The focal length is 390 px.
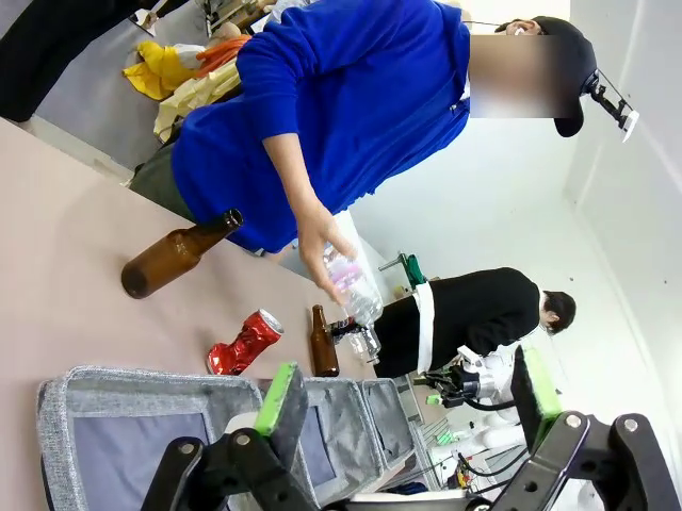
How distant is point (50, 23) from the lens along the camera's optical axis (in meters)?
0.674

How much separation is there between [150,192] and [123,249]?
0.294 m

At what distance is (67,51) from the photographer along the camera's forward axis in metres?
0.819

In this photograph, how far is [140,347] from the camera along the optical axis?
17.61 inches

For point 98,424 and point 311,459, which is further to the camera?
point 311,459

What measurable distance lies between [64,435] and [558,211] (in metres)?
4.012

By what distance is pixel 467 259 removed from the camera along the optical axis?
3.725 metres

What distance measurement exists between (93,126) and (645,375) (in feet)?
13.227

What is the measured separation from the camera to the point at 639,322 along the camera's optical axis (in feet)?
8.340

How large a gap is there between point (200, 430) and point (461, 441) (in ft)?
5.901

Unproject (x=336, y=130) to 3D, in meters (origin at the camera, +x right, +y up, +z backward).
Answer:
(-0.008, 0.233, -0.661)

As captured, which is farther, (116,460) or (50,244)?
(50,244)

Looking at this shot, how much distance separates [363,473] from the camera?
702 millimetres

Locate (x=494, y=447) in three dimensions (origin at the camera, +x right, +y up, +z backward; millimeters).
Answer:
(831, -1005, -1802)

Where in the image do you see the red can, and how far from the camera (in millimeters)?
[245,341], 531 millimeters

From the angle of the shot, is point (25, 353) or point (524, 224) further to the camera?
point (524, 224)

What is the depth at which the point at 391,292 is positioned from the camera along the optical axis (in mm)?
2518

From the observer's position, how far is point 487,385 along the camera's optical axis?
985 millimetres
